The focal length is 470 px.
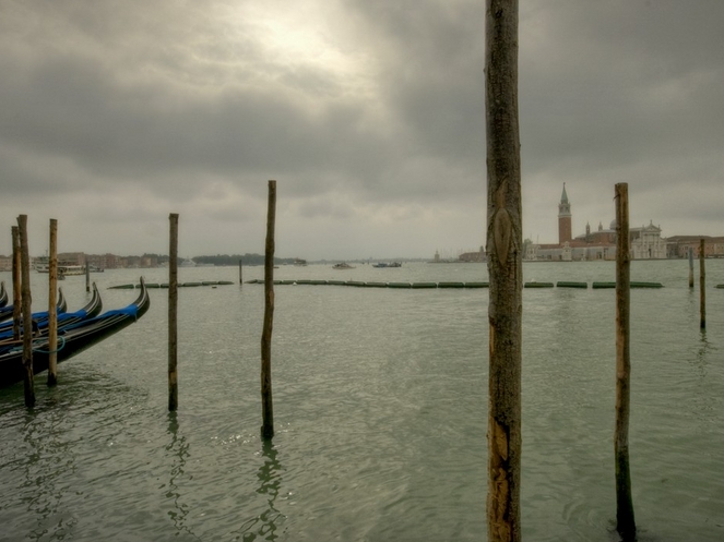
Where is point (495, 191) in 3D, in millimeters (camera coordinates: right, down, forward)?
(713, -426, 2504)

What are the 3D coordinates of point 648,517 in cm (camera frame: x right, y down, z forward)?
(270, 232, 446)

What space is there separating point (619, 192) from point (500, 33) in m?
2.54

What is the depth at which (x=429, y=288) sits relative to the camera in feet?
142

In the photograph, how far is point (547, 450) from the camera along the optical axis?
6.13 metres

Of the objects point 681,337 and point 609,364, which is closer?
point 609,364

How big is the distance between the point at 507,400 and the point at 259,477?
13.1ft

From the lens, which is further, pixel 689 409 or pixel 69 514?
pixel 689 409

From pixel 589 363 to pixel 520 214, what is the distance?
34.7ft

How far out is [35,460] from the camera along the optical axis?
20.2ft

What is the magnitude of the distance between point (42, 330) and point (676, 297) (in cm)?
3248

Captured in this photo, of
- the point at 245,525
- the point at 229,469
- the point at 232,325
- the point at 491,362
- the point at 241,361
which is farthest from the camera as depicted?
the point at 232,325

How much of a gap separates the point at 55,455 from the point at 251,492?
3045 mm

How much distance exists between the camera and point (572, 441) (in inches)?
254

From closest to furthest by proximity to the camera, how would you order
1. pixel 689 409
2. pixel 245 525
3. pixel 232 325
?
pixel 245 525
pixel 689 409
pixel 232 325

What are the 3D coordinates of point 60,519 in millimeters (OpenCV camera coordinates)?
(-2955, 2443, 4716)

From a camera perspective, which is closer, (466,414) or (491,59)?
(491,59)

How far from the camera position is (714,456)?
576 cm

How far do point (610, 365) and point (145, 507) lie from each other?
1021 cm

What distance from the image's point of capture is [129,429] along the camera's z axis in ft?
24.1

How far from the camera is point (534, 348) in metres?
13.9

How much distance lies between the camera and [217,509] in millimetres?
4855

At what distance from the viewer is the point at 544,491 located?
505 centimetres
